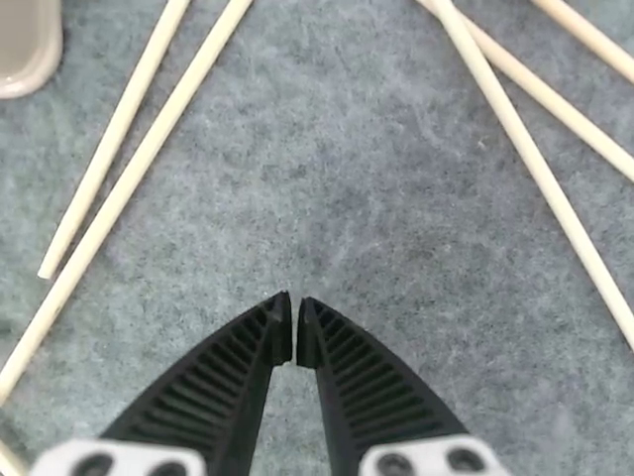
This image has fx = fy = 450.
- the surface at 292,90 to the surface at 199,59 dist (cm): 3.2
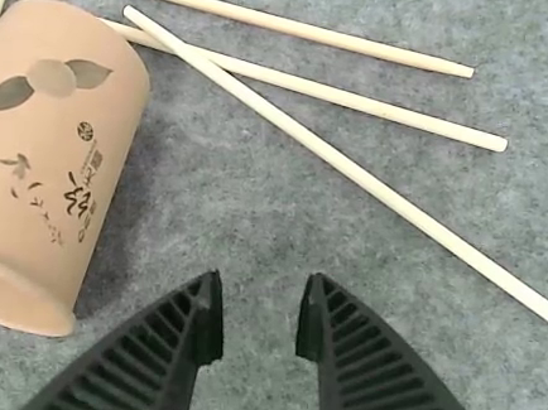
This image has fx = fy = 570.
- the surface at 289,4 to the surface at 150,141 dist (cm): 8.5
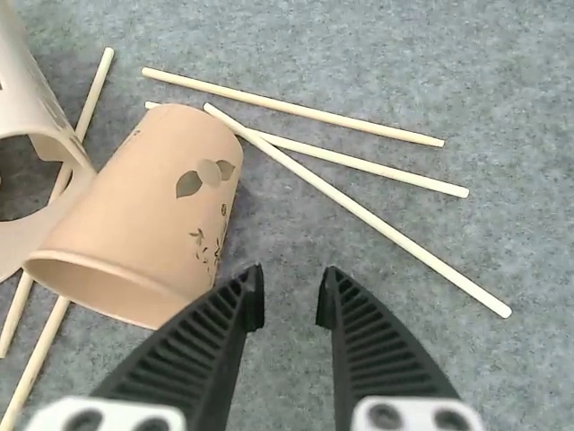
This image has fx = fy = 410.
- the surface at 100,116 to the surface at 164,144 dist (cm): 10.6
